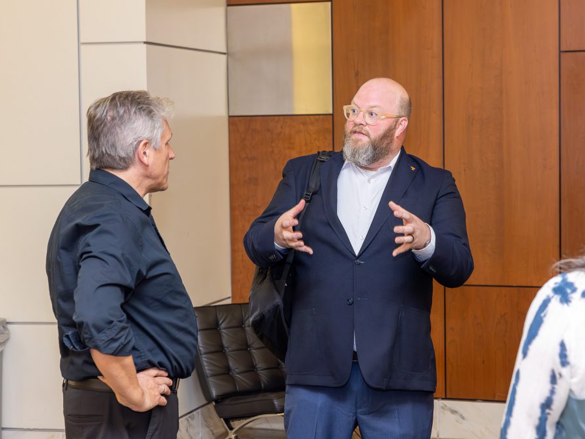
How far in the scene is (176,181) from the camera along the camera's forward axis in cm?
437

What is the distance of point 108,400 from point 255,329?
0.72 meters

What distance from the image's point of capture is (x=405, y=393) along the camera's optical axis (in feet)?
8.77

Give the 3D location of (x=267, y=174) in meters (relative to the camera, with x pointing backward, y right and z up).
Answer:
(-4.98, -0.17, 0.29)

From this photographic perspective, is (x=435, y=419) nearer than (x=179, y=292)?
No

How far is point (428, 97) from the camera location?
4.72 m

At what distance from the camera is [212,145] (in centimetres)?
480

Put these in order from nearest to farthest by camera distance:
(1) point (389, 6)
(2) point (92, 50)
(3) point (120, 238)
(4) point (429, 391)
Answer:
1. (3) point (120, 238)
2. (4) point (429, 391)
3. (2) point (92, 50)
4. (1) point (389, 6)

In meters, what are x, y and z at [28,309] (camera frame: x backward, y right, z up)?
(-4.12, -1.43, -0.49)

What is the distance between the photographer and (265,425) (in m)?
5.04

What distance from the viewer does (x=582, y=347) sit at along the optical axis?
133 cm

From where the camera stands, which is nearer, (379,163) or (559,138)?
(379,163)

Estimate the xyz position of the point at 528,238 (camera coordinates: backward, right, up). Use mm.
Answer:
(-4619, 1450, -114)

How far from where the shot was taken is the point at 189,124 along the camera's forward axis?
449 centimetres

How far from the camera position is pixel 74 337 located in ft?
7.46

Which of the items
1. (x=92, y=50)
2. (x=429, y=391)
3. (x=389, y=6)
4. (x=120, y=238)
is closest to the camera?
(x=120, y=238)

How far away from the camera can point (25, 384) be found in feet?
13.6

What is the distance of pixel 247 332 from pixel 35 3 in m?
2.21

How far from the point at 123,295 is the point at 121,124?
0.56m

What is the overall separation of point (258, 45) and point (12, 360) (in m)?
2.44

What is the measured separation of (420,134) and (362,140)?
6.38 feet

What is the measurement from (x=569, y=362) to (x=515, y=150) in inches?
136

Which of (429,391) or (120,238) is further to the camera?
(429,391)
